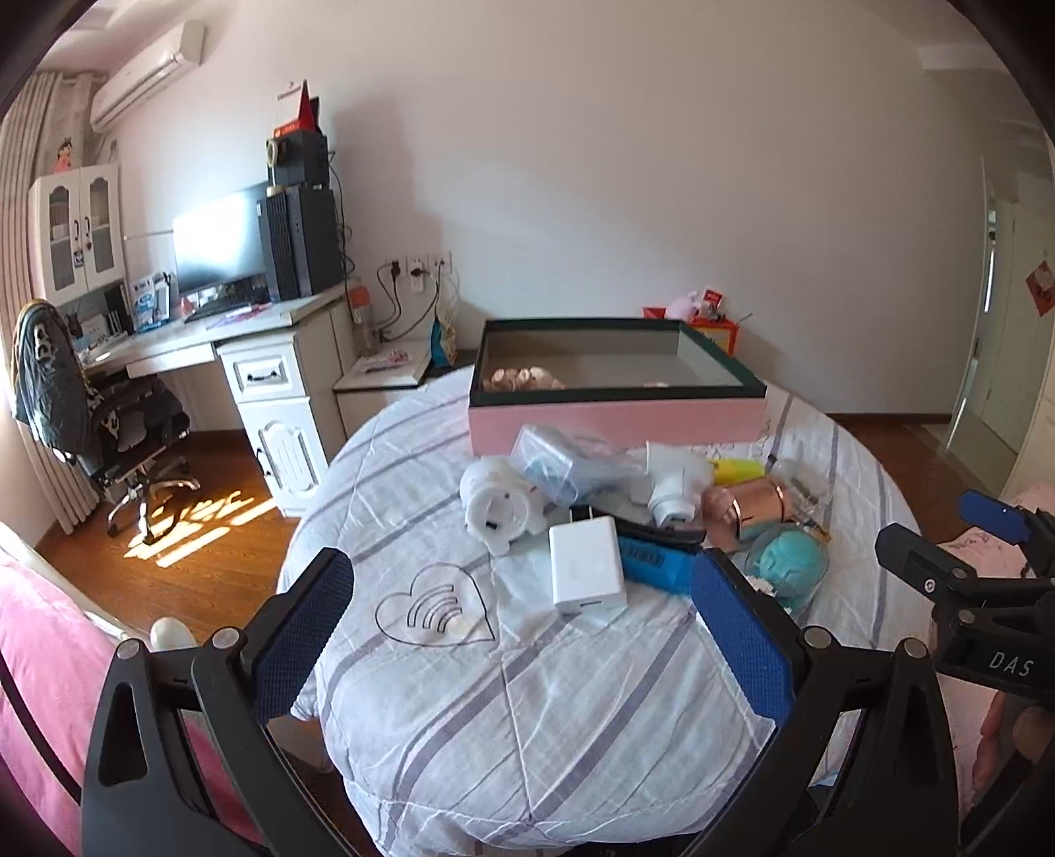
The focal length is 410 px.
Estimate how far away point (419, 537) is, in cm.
26.0
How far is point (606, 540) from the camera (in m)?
0.21
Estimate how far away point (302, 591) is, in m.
0.08
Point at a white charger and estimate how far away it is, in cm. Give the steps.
Position in the image: (584, 548)
Edges: (552, 570), (620, 560)
Size in the image = √((620 - 552)² + (570 - 560)²) = 69 px
True size ≈ 3.7 cm
Depth = focal length × true size / size in the image = 410 × 3.7 / 69 = 22.0 cm
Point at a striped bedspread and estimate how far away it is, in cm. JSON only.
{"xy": [485, 721], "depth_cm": 15.1}
